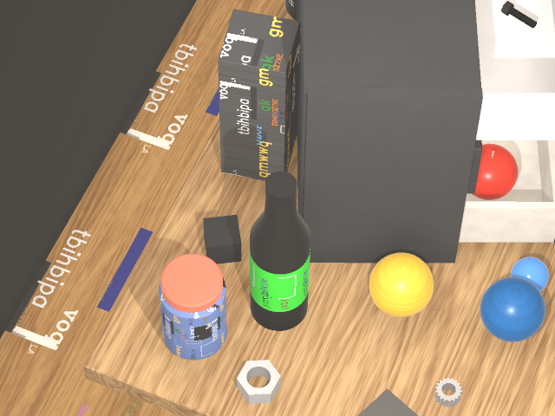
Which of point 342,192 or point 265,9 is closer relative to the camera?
point 342,192

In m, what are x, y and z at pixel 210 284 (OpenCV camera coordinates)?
(-0.066, 0.075, 1.866)

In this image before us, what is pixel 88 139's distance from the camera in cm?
283.1

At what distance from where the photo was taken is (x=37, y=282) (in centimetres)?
281.7

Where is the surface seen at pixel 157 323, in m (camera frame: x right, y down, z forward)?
(-0.125, 0.120, 1.971)

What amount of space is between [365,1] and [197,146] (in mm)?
1150

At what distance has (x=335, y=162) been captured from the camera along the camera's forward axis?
1852 mm

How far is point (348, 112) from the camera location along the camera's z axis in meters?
1.781

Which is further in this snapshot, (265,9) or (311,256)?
(265,9)

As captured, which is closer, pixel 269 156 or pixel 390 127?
pixel 390 127

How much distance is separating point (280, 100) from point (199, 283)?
21.2 cm

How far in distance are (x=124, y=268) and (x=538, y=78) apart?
1081mm

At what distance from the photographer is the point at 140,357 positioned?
194.9 centimetres

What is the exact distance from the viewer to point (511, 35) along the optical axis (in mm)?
1920

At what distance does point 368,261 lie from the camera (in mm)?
2010

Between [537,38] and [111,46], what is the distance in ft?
3.288

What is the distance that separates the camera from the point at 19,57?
2452mm
